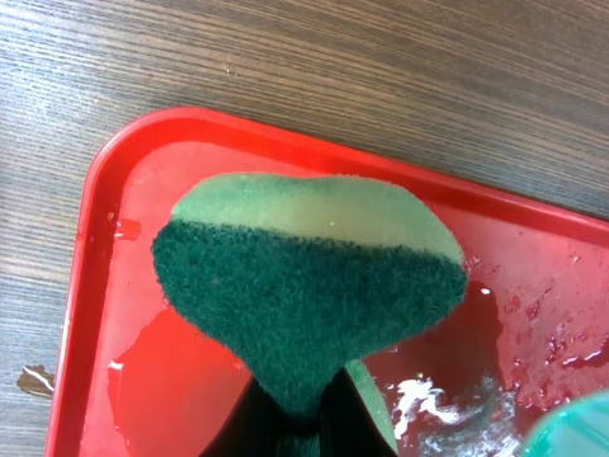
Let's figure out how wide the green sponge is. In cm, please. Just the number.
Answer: 4.4
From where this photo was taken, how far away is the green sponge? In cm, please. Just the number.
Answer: 6.7
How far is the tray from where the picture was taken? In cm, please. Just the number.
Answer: 25.5
